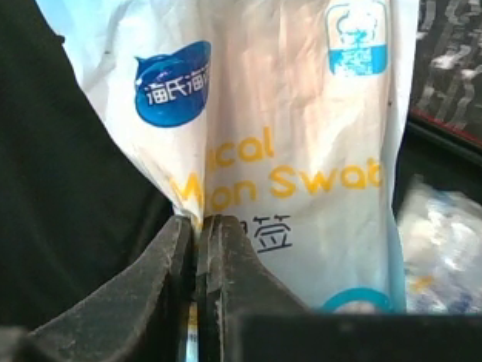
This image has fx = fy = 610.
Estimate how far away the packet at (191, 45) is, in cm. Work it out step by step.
Actual size ≈ 7.9 cm
Edges: (60, 35), (411, 63)
Size in pixels = √((411 − 60)² + (63 − 35)²) = 352 px
Distance = focal length × actual size ÷ size in pixels = 610 × 7.9 ÷ 352 = 13.7 cm
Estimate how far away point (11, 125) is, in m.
0.354
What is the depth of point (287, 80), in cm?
13.9
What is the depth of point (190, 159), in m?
0.133
